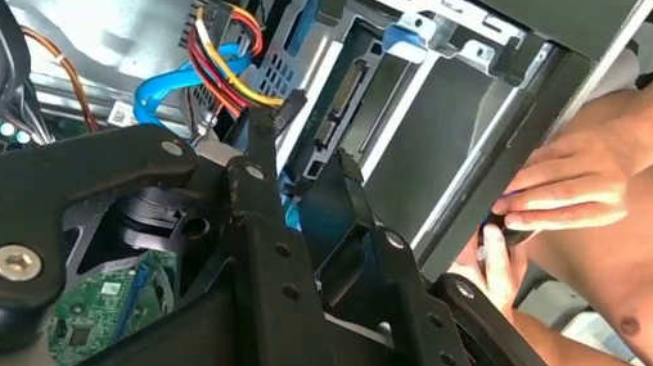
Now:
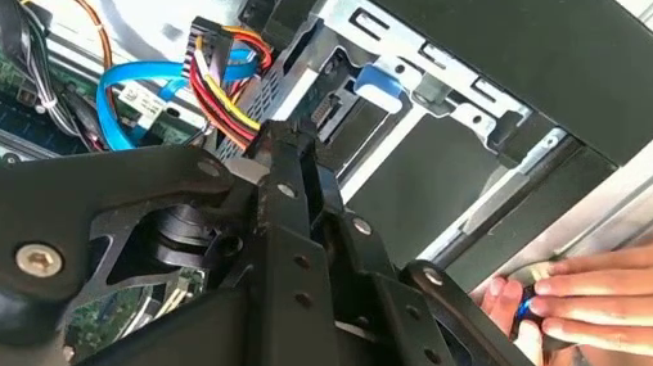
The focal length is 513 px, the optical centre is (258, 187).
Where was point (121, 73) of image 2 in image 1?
[148, 90]
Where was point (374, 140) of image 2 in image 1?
[398, 92]
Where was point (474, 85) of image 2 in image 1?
[485, 21]
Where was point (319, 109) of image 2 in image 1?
[348, 76]
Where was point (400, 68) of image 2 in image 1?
[419, 22]
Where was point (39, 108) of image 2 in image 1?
hidden
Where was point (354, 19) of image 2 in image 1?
out of view
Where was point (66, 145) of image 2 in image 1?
hidden
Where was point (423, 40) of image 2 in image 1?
out of view
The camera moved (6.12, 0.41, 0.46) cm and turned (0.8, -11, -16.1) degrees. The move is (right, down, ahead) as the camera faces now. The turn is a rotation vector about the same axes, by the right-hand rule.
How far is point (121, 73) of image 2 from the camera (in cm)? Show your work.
Match in image 1: (148, 90)
Lens distortion: small
Corrected for the turn = (148, 90) rotated by (-0.8, 11, 16.1) degrees = (276, 86)
Shift in x = 276 - 121 = 155 px
Pixels from centre = 276 - 258 = 18 px
Depth = (focal length * move right - pixels from centre * move ahead) / shift = (513 * 6.12 - 18 * 0.46) / 155 = (3139.56 - 8.28) / 155 = 3131.28 / 155 = 20.2 cm
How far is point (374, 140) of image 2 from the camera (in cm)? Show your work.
Match in image 1: (398, 92)
Lens distortion: small
Corrected for the turn = (398, 92) rotated by (-0.8, 11, 16.1) degrees = (532, 152)
Shift in x = 532 - 374 = 158 px
Pixels from centre = 532 - 258 = 274 px
Depth = (focal length * move right - pixels from centre * move ahead) / shift = (513 * 6.12 - 274 * 0.46) / 158 = (3139.56 - 126.04) / 158 = 3013.52 / 158 = 19.1 cm
